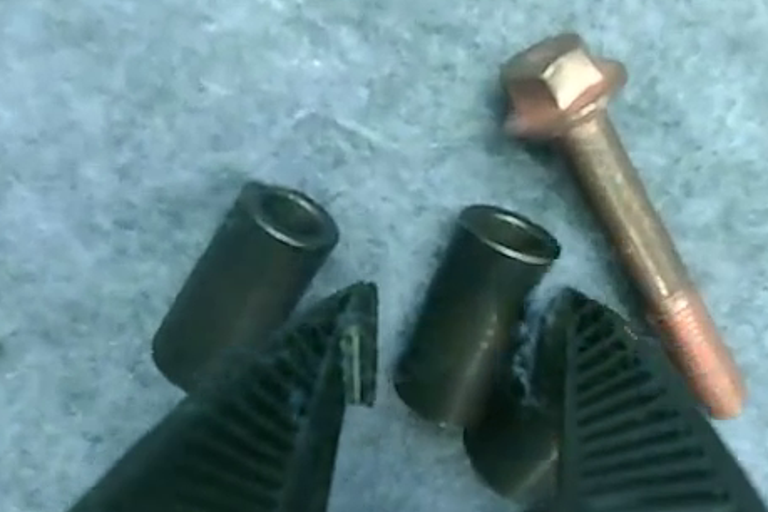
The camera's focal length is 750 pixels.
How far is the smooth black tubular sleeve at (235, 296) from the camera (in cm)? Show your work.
Real span ≈ 3.8 cm
Endpoints: (177, 384), (304, 194)
Apparent span = √((304 − 177)² + (384 − 194)²) = 229 px
Depth = focal length × real span / apparent span = 750 × 3.8 / 229 = 12.4 cm
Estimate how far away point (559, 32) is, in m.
0.122
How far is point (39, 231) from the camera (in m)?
0.136
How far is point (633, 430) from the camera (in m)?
0.092
